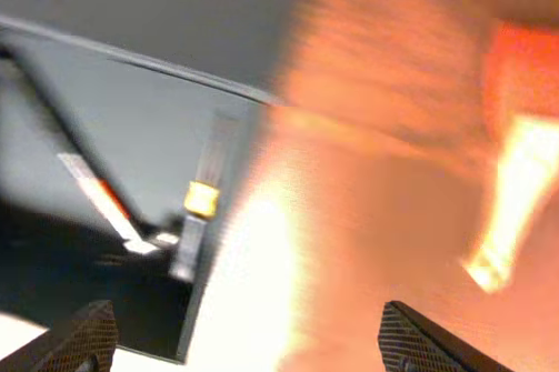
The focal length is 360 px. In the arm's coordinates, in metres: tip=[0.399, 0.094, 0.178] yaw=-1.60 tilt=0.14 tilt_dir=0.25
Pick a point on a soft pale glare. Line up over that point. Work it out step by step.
Soft pale glare: pixel (541, 139)
Where the gripper would land: (256, 172)
Gap right in the picture ≈ 0.197 m
Gap up in the picture ≈ 0.029 m
Picture right, in the arm's axes = (cos(yaw), sin(yaw)) = (cos(-1.60), sin(-1.60)) = (-0.029, -1.000)
Picture up, in the arm's axes = (-sin(yaw), cos(yaw)) = (1.000, -0.029)
Move = gap right × picture right + gap up × picture up = 0.197 × (-0.029, -1.000) + 0.029 × (1.000, -0.029) = (0.023, -0.198) m
New position = tip + move = (0.399, 0.094) + (0.023, -0.198) = (0.422, -0.104) m
Distance to move = √(0.023² + (-0.198)²) = 0.199 m
Lined up already (within 0.02 m)? 0.199 ≥ 0.02, so no
